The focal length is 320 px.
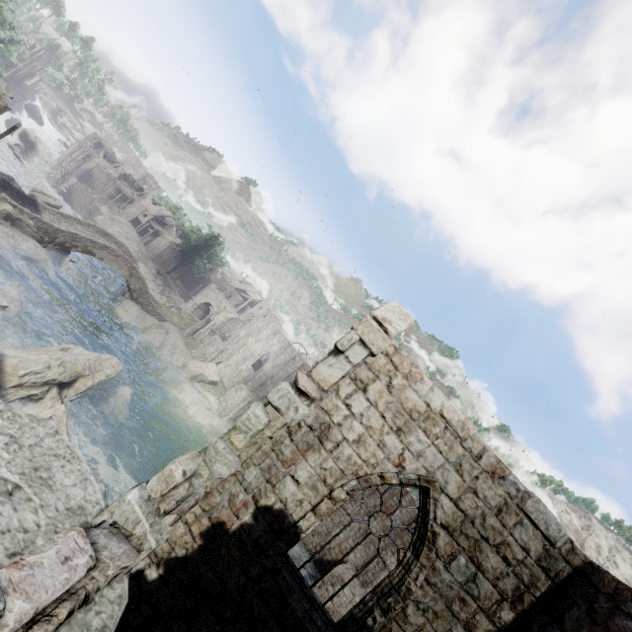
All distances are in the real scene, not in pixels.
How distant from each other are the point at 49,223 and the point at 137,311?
11.7m

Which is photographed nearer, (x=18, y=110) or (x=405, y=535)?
(x=405, y=535)

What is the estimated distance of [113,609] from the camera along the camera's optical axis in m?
2.58

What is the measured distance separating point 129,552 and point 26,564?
0.92 meters

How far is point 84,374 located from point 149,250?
57740 mm

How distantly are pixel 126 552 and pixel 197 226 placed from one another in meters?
67.5

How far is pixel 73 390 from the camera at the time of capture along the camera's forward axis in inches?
645

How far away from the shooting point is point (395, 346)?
645cm

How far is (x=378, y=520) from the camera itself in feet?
85.7

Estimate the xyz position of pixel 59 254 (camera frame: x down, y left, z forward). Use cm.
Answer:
(-591, 2452, 3023)

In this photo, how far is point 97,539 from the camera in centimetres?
260

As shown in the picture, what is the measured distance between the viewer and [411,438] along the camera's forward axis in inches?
239

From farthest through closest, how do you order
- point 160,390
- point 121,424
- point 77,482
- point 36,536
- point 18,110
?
point 18,110, point 160,390, point 121,424, point 77,482, point 36,536

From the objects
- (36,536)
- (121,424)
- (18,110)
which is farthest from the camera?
(18,110)

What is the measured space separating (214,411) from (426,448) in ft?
103

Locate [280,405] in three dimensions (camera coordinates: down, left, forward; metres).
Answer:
(1.26, 0.50, 4.47)

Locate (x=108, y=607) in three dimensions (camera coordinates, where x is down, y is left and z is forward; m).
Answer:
(2.37, 1.69, 2.56)

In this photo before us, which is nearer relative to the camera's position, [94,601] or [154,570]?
[94,601]

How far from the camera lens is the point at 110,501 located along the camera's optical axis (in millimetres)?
16172

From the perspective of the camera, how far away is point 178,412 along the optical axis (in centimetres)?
2870

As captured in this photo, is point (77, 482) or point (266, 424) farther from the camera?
point (266, 424)

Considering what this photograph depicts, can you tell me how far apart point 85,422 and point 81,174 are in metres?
81.2

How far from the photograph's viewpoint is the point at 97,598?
2539 millimetres
